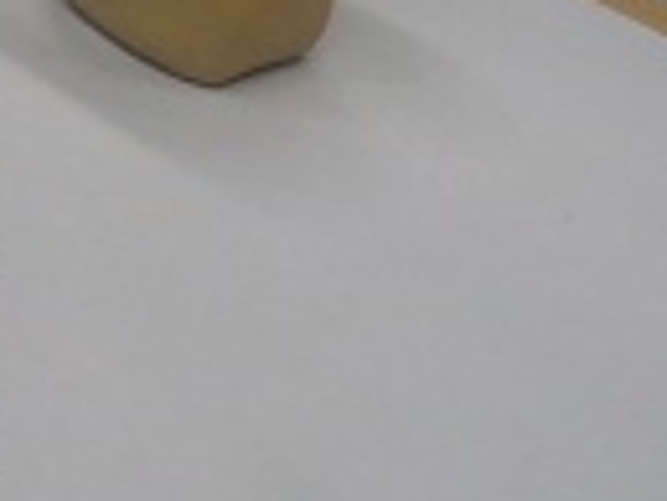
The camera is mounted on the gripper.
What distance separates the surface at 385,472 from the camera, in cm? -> The camera is 21.6 centimetres from the surface at 385,472.
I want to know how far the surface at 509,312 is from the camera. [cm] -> That's 26.7 centimetres.
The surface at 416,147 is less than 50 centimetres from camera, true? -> Yes.
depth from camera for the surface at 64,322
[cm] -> Approximately 22.6 centimetres.
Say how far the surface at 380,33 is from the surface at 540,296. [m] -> Looks like 0.135 metres.
